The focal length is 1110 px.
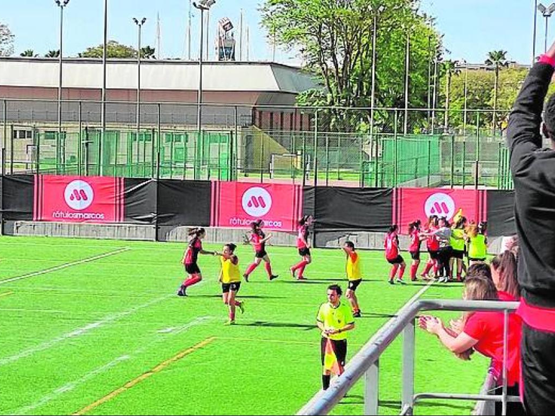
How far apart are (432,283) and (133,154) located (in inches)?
789

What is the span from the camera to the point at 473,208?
34.4 meters

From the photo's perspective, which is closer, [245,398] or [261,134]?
[245,398]

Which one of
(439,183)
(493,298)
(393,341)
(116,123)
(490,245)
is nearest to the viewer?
(393,341)

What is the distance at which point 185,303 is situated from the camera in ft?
75.8

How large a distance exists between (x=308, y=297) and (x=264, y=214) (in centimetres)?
1201

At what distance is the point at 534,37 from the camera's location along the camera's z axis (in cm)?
6185

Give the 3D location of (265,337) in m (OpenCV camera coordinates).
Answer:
(-0.21, 2.21, 19.00)

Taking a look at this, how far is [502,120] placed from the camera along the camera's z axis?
7693 centimetres

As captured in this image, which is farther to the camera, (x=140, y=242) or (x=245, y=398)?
(x=140, y=242)

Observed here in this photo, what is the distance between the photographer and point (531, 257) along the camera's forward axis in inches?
164

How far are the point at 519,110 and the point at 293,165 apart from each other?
38742 millimetres

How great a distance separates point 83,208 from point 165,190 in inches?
119

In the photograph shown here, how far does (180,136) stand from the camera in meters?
44.9

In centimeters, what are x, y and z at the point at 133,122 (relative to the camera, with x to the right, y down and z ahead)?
(-941, -559, 7265)

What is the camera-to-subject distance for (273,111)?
77.4m

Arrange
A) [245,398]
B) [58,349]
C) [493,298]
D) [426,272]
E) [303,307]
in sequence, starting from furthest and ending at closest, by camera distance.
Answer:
[426,272] > [303,307] > [58,349] > [245,398] > [493,298]

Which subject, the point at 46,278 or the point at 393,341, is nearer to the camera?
the point at 393,341

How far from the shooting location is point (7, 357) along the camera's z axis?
1663cm

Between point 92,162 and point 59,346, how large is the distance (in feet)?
89.6

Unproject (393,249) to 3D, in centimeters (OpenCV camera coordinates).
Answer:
(281, 101, 2687)

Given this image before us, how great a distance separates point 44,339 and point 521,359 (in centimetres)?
1489

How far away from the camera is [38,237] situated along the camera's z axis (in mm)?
37570
